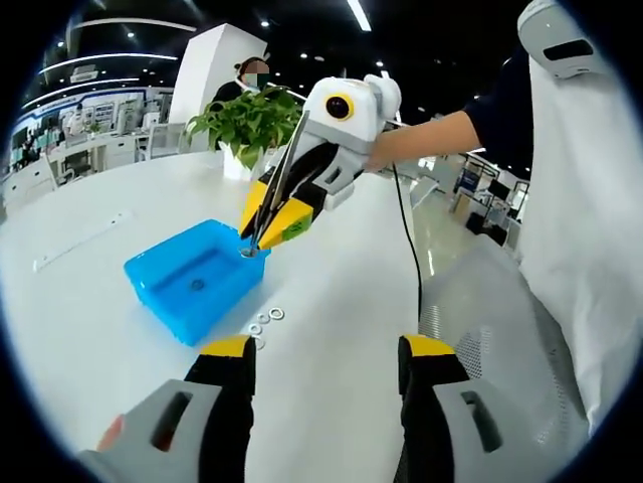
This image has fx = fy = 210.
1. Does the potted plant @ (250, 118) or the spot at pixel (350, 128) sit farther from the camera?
potted plant @ (250, 118)
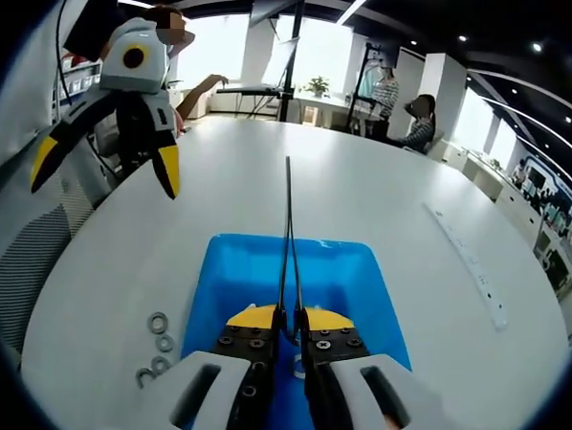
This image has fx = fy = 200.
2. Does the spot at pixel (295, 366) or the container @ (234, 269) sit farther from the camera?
container @ (234, 269)
